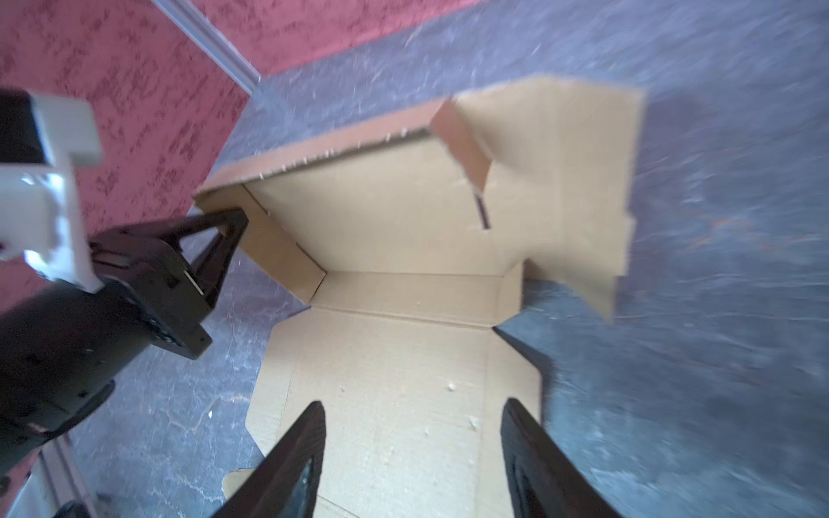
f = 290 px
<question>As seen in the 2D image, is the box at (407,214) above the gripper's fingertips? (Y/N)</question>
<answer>Y</answer>
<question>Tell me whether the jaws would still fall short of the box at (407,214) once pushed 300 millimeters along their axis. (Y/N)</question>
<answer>N</answer>
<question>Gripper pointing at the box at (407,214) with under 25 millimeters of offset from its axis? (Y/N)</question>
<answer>Y</answer>
